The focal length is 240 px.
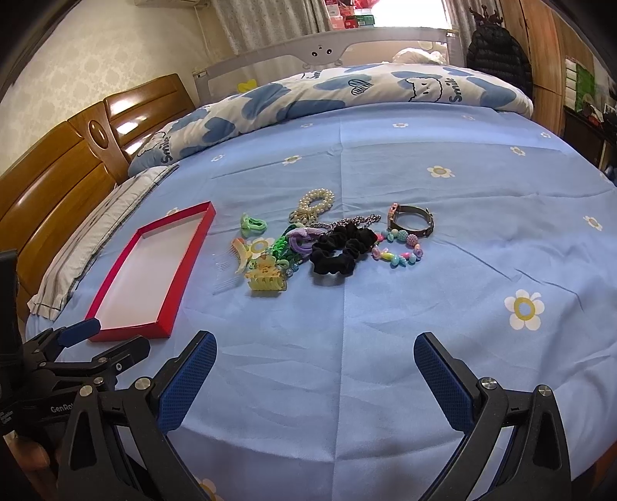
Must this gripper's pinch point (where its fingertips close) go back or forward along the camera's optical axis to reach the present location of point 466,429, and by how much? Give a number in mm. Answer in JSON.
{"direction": "back", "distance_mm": 77}

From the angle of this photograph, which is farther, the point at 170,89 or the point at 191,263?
the point at 170,89

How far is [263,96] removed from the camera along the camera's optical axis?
2.557 ft

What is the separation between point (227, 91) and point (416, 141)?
1601 millimetres

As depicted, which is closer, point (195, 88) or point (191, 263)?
point (191, 263)

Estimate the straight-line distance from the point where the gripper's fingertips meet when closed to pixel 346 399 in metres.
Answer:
0.071

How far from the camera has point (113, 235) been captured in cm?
53.5

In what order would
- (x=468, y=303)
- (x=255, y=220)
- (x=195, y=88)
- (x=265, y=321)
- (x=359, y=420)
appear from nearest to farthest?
(x=359, y=420)
(x=468, y=303)
(x=265, y=321)
(x=255, y=220)
(x=195, y=88)

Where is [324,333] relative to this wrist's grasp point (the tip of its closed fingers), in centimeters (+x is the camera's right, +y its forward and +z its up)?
(0.9, 7.3, -2.4)

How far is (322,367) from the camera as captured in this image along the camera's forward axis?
0.178 meters

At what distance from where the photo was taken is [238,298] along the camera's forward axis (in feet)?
0.842

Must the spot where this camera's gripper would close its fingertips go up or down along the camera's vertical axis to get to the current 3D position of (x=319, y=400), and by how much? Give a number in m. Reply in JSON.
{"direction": "down", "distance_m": 0.065}

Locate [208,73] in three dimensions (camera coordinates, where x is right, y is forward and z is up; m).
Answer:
(-0.796, 1.217, 1.439)

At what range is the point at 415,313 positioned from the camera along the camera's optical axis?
0.641ft

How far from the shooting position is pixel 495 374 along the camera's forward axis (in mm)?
130

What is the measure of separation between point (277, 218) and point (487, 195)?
0.340 metres

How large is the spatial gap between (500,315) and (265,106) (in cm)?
98.4

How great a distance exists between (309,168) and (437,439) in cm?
48.0

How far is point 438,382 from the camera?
0.263 feet

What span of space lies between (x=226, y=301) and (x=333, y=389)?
0.158 m

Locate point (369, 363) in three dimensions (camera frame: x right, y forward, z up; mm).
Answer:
(44, 172, -78)

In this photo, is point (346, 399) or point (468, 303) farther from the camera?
point (468, 303)

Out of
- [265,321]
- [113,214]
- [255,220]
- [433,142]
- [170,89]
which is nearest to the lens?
[265,321]

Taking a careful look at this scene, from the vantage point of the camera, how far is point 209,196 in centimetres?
49.8

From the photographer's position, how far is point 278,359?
0.192 meters

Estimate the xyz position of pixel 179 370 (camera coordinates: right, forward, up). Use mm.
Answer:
(-51, 74, -40)

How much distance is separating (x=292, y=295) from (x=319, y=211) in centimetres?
14.9
